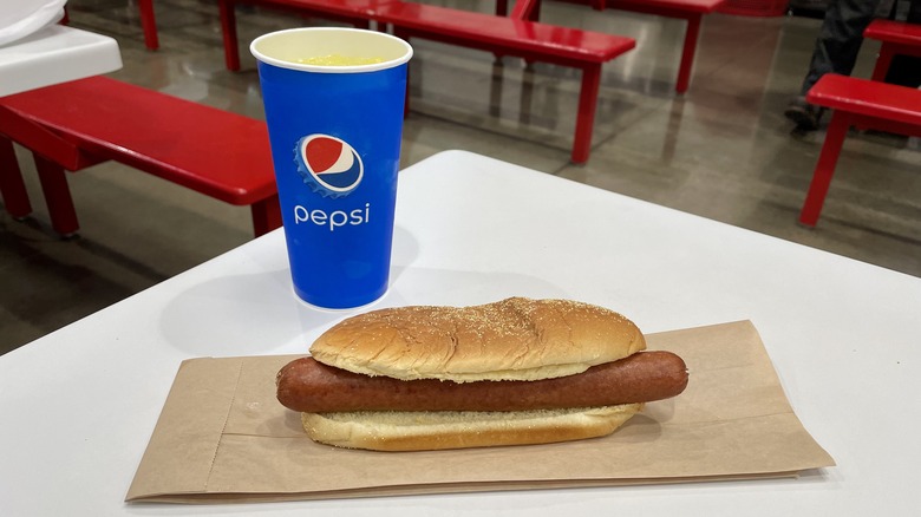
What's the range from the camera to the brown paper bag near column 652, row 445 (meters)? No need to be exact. The depth is 0.45 m.
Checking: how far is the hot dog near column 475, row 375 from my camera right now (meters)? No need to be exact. It's 0.43 m away.
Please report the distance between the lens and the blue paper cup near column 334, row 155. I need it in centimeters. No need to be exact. The blue paper cup near column 334, row 155 sits about 49 cm away.
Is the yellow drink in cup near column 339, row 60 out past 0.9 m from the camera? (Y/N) N
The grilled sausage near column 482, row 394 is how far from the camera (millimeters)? 437 mm or so.
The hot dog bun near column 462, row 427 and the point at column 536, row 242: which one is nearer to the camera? The hot dog bun near column 462, row 427 is closer to the camera.
